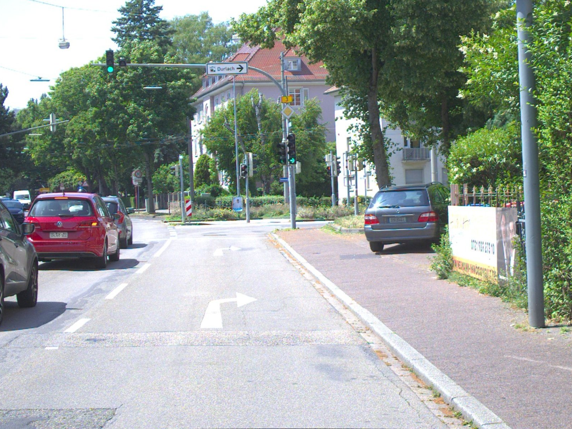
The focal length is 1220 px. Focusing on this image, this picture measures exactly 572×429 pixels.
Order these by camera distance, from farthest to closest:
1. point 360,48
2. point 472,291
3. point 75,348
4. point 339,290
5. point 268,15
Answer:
point 268,15 → point 360,48 → point 339,290 → point 472,291 → point 75,348

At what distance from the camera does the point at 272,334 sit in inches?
528

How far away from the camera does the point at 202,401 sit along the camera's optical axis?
908 centimetres

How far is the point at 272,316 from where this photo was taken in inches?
609

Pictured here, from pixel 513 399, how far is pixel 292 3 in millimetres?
30214

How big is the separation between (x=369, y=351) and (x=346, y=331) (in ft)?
5.70

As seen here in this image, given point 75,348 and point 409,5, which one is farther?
point 409,5

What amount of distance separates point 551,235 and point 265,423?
5.12m

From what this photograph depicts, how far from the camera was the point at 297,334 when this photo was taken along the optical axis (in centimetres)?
1339

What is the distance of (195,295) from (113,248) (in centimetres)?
663

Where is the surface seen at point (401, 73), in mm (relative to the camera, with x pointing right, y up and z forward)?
(3488, 4217, 36858)

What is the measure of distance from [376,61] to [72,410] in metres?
30.7

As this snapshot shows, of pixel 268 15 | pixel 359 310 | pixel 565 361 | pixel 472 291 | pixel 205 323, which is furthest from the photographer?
pixel 268 15

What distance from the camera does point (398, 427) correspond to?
26.5 feet

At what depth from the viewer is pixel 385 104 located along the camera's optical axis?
3856 centimetres

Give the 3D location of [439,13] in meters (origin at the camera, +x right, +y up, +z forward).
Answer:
(4.43, 5.78, 35.34)

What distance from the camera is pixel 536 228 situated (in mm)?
14009

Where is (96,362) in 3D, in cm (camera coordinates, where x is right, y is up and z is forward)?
(-174, -135, 1124)

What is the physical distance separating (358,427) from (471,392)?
4.66ft

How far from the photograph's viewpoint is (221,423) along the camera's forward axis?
819 cm

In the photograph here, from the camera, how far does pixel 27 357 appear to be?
11568mm

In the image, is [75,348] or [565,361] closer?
[565,361]

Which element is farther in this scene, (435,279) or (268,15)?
(268,15)
